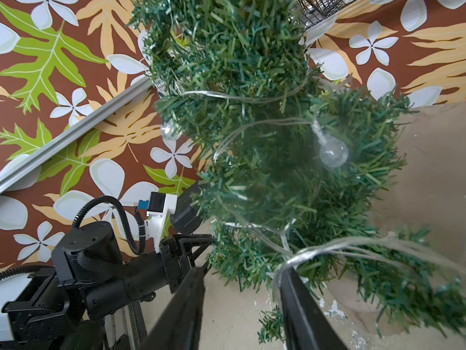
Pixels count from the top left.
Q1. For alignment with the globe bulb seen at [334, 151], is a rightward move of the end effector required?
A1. Yes

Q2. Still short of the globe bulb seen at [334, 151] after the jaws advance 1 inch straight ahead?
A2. Yes

